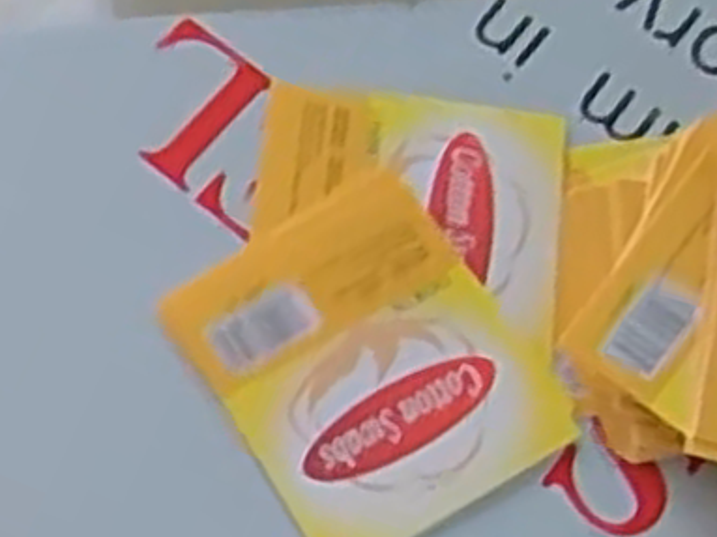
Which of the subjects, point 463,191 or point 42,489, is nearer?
point 42,489

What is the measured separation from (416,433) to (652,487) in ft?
0.104

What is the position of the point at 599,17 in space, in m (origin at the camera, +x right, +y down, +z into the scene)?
(0.036, -0.038, 0.219)

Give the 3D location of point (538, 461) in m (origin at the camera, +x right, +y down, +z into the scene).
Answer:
(0.024, 0.026, 0.190)

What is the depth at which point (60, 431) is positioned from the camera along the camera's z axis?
7.26 inches

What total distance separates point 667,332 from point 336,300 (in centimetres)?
4.5

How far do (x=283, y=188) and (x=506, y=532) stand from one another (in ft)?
0.186

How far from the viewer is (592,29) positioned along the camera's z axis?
0.718 feet

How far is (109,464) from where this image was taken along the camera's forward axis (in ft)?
0.600

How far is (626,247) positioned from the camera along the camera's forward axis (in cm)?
20.0

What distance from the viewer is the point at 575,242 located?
7.92 inches

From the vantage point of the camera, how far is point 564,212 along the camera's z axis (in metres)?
0.203

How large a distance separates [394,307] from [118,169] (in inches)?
1.72

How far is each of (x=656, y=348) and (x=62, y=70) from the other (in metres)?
0.092

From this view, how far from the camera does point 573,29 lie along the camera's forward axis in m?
0.218

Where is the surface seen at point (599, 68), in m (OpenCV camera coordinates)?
(0.036, -0.030, 0.215)

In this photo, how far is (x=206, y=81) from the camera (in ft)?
0.675

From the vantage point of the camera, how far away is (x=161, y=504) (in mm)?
181

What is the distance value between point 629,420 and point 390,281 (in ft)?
0.120
